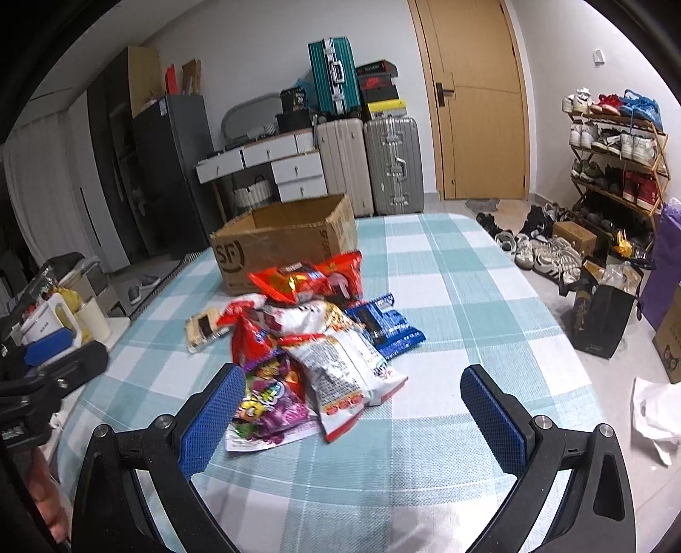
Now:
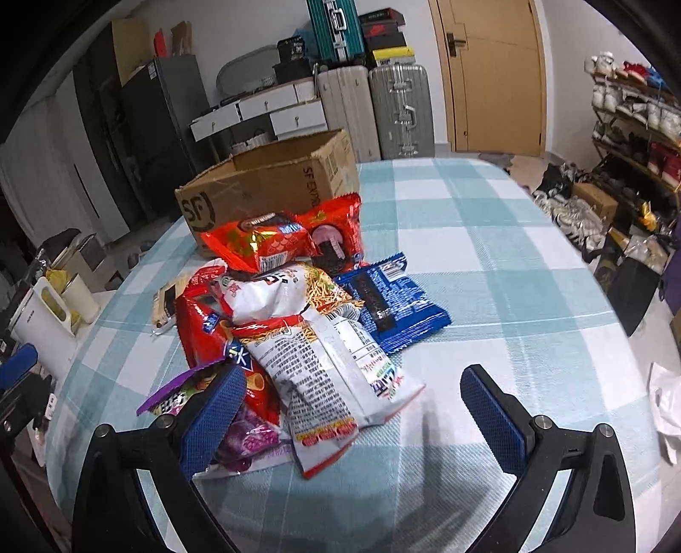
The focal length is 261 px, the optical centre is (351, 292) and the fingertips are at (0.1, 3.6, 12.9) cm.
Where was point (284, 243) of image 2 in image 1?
[311, 284]
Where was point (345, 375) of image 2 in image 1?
[357, 364]
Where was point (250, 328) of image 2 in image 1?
[291, 339]
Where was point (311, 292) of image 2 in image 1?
[328, 319]
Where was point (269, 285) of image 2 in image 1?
[302, 312]
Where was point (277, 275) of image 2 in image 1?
[307, 306]
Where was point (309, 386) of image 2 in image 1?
[333, 370]
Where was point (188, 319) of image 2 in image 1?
[243, 333]
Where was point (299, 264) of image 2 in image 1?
[319, 300]
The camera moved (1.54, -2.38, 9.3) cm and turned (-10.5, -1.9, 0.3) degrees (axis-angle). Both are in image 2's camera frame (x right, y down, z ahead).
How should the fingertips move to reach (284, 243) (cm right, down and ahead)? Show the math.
Same point in image 1: (311, 284)
Lens distortion: small
Corrected for the turn = (311, 284) rotated by (10.5, 1.9, -0.3) degrees = (319, 236)
Disparity in x = 319 - 284 = 35 px
Pixels from centre = 319 - 351 = -32 px
Depth = (focal length * move right - pixels from centre * move ahead) / disparity = (261 * 1.54 - (-32) * 9.3) / 35 = (401.94 - (-297.6)) / 35 = 699.54 / 35 = 20.0 cm
Right of the camera ~ -5.3 cm
Down from the camera ~ -3.9 cm
From the fingertips = (right, down, depth) - fingertips = (-5.3, -3.9, 20.0) - (0.1, 3.6, 12.9) = (-5.4, -7.5, 7.1) cm
Would closing now pinch that exact spot? no
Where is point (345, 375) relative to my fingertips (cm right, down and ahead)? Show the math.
Same point in image 1: (357, 364)
Lens distortion: small
Corrected for the turn = (357, 364) rotated by (10.5, 1.9, -0.3) degrees = (366, 314)
Disparity in y = 314 - 375 = -61 px
Pixels from centre = 314 - 292 = 22 px
Depth = (focal length * move down - pixels from centre * move ahead) / disparity = (261 * (-2.38) - 22 * 9.3) / (-61) = (-621.18 - 204.6) / (-61) = -825.78 / (-61) = 13.5 cm
Right of the camera = (x - centre x) * depth / focal length = (345 - 351) * 13.5 / 261 = -0.3 cm
Down from the camera = (y - centre y) * depth / focal length = (375 - 292) * 13.5 / 261 = 4.3 cm
From the fingertips = (right, down, depth) - fingertips = (-0.3, 4.3, 13.5) - (0.1, 3.6, 12.9) = (-0.4, 0.7, 0.6) cm
Would closing now pinch that exact spot? yes
